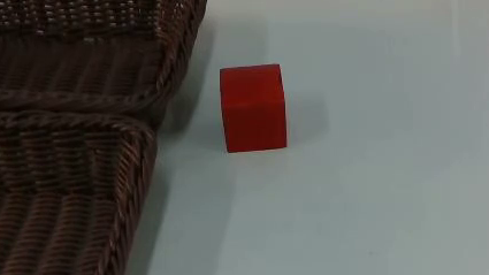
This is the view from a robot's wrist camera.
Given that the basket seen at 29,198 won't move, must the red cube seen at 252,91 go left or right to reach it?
Left.
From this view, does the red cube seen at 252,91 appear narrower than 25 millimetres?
No.
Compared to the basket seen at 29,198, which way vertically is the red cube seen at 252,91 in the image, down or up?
Up.
